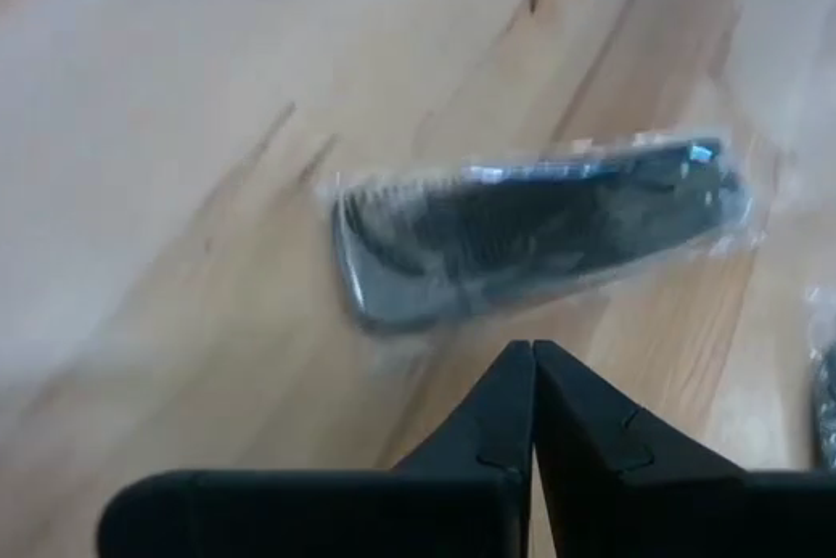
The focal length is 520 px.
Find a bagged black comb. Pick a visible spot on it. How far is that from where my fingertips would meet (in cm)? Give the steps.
Where the fingertips would meet: pixel (539, 364), depth: about 11.0 cm
Bagged black comb: pixel (463, 243), depth: about 11.6 cm
Forward = object depth - fingertip depth = 11.6 - 11.0 = 0.6 cm
Right of the fingertips: about -1.6 cm
Down from the fingertips: about -2.6 cm
Straight-line distance = sqrt(forward^2 + right^2 + down^2) = sqrt(0.6^2 + (-1.6)^2 + (-2.6)^2) = 3.1 cm
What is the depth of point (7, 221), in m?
0.082
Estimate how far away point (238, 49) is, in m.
0.103
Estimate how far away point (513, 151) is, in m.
0.129
